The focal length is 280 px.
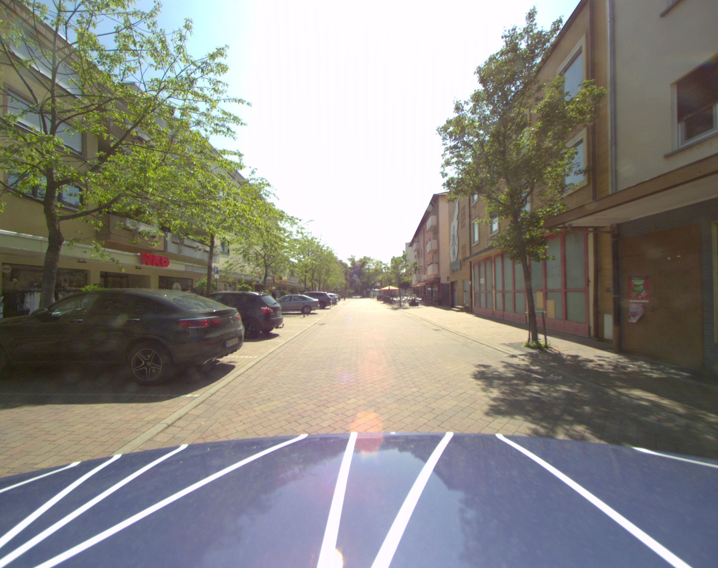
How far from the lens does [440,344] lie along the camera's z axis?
9.37m

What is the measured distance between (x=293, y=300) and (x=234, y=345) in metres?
15.2

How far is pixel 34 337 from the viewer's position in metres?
4.60

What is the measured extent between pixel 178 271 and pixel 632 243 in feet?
66.5

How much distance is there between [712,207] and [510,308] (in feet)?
30.5

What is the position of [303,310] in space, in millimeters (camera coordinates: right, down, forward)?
(-4123, 2019, 20861)

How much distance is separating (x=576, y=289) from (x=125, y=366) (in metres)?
11.7

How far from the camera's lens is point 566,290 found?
31.3ft

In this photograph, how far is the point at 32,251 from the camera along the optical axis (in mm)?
9514

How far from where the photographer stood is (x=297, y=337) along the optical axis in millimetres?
10668

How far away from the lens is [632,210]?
4931 millimetres

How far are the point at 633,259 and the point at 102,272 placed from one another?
20823 mm

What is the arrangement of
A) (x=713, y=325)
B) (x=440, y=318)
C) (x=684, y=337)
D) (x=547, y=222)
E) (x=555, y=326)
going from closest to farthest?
1. (x=713, y=325)
2. (x=684, y=337)
3. (x=547, y=222)
4. (x=555, y=326)
5. (x=440, y=318)

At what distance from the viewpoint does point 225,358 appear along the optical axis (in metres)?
5.16

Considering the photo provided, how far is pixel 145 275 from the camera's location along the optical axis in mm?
17260

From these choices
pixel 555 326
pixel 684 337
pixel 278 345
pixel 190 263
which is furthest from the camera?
pixel 190 263

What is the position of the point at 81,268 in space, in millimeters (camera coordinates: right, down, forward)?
(-13219, -725, 13309)

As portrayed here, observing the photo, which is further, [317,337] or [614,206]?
[317,337]

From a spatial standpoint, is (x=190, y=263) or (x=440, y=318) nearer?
(x=440, y=318)

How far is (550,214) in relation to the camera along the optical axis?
850 centimetres

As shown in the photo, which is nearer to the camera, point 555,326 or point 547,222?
point 547,222

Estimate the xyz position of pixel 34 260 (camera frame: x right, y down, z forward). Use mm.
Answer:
(-12607, -890, 10808)

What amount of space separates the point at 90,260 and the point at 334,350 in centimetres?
1135
